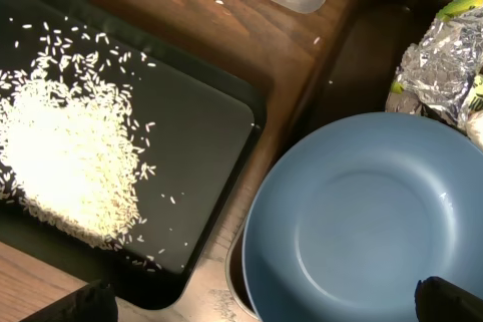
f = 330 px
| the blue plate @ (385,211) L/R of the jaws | right |
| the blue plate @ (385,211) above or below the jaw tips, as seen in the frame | above |
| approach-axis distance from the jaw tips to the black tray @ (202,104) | 20.2 cm |
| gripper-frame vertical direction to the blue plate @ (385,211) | down |
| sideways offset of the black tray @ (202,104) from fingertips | 5.2 cm left |
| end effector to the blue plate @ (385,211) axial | 16.7 cm |
